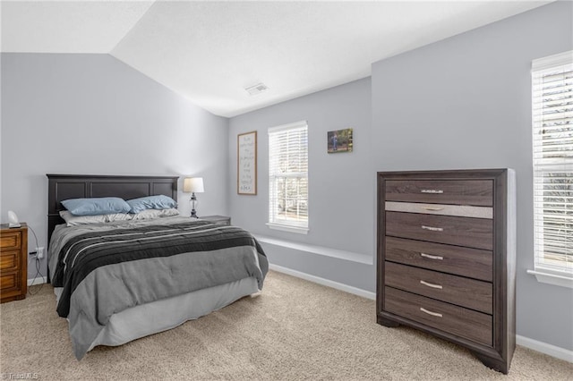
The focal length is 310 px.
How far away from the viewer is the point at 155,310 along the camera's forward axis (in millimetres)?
2379

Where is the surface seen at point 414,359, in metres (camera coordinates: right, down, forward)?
(0.85, 1.12, 2.06)

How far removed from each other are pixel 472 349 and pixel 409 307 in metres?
0.46

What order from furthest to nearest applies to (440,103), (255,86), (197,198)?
(197,198)
(255,86)
(440,103)

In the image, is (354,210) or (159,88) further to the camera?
(159,88)

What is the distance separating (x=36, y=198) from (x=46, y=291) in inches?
42.0

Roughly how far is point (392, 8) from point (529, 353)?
2670 millimetres

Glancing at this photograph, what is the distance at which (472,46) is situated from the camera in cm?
248

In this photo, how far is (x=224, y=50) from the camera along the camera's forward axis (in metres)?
3.34

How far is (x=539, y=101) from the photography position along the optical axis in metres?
2.21

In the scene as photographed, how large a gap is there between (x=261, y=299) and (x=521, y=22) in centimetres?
314

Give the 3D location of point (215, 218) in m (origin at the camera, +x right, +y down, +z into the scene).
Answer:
(-1.08, 0.43, 4.70)

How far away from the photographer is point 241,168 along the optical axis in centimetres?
521

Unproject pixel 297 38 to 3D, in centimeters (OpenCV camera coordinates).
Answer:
(11, -143, 293)

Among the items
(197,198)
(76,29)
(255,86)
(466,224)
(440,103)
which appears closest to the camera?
(466,224)

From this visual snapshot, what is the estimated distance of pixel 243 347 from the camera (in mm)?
2203

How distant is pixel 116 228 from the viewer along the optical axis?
313cm

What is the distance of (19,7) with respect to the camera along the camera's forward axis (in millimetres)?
2684

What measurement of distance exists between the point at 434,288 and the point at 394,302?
37 cm

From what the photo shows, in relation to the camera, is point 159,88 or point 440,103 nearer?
point 440,103

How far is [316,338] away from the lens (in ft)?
7.68

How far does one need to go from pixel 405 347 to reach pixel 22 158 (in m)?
4.32

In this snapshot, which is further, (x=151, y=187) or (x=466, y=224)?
(x=151, y=187)
